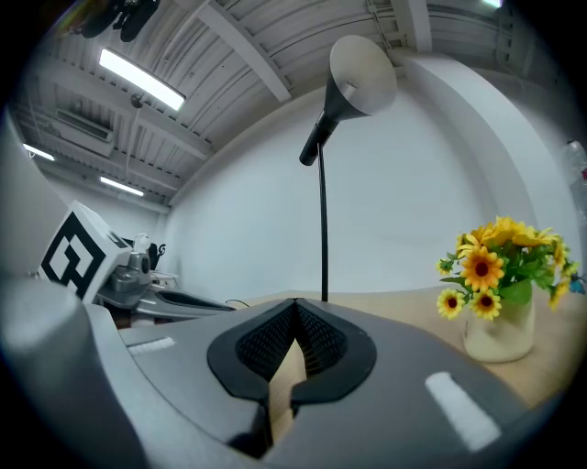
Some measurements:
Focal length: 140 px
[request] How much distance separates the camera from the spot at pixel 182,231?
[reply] 2.25 metres.
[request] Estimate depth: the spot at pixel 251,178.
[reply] 1.35 metres.
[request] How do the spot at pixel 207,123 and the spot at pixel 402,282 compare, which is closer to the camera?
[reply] The spot at pixel 402,282.
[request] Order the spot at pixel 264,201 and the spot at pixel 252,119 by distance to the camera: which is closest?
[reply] The spot at pixel 264,201.
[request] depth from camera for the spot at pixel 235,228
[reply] 1.32 metres.
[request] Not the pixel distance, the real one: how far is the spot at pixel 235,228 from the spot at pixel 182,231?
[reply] 1.85 metres.
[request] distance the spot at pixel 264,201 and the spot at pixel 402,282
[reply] 1.12 metres.
